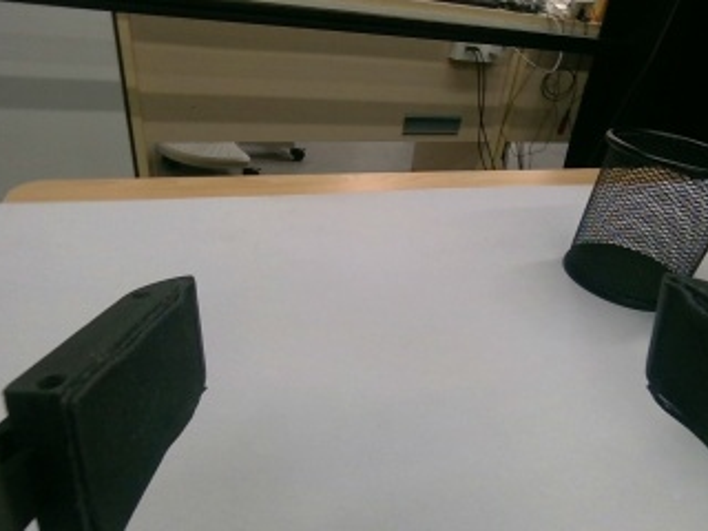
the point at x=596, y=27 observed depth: 149.0 cm
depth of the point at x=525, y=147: 172.7 cm
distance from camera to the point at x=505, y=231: 39.2 cm
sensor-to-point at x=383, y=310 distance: 28.3 cm
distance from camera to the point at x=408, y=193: 43.9 cm
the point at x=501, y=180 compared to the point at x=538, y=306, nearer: the point at x=538, y=306
